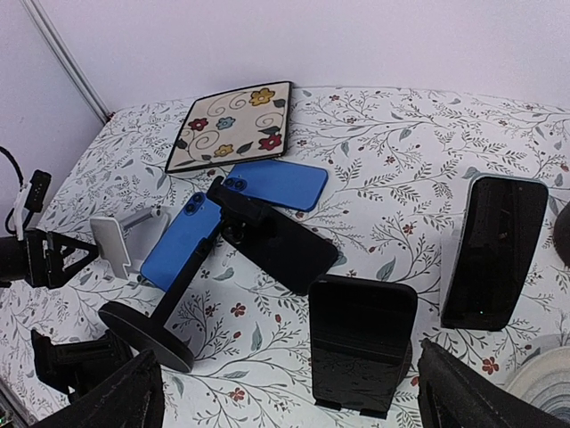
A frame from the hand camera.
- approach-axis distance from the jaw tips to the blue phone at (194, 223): 30 cm.
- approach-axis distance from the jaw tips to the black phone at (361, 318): 8 cm.
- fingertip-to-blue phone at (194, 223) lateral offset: 12 cm left.
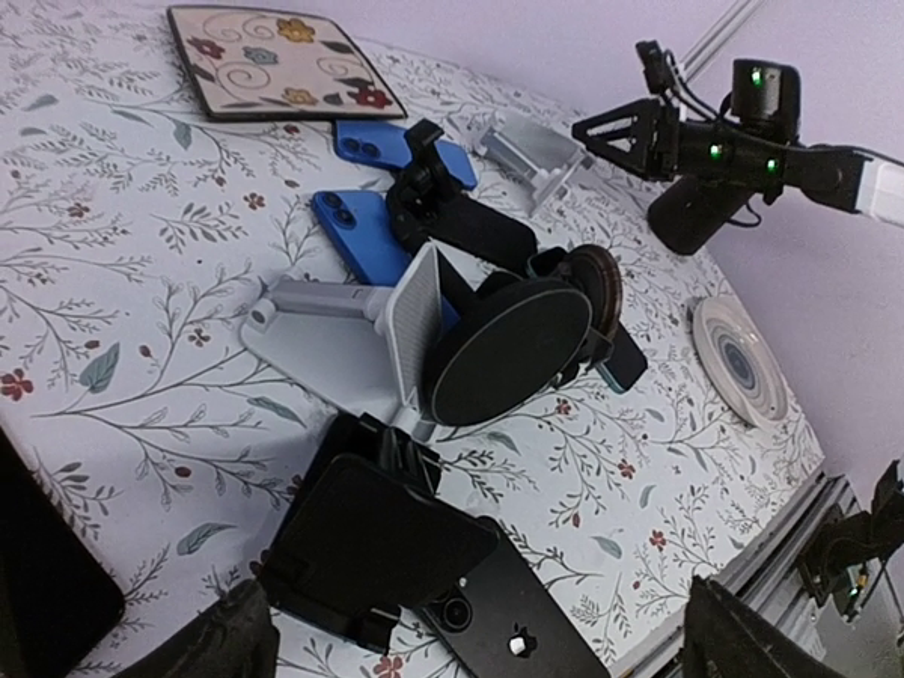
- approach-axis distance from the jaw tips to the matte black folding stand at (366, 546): 7 cm.
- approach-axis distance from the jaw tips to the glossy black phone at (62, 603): 3 cm.
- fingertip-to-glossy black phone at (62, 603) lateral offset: 18 cm left.
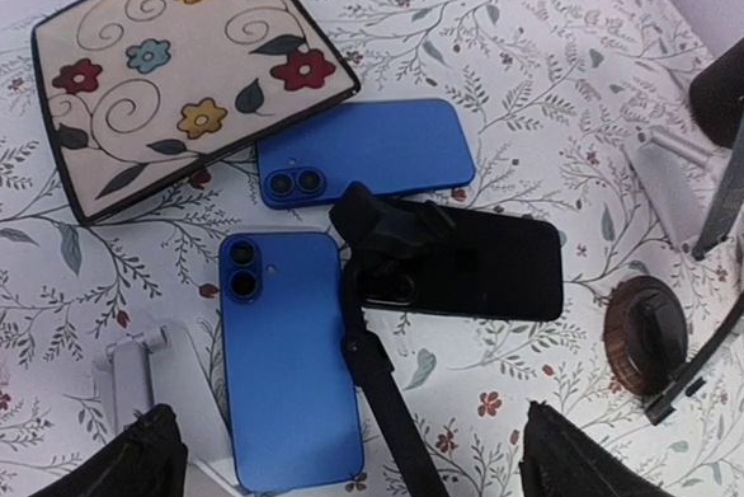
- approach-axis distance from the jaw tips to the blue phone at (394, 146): 22 cm.
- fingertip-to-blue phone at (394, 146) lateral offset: 3 cm right.
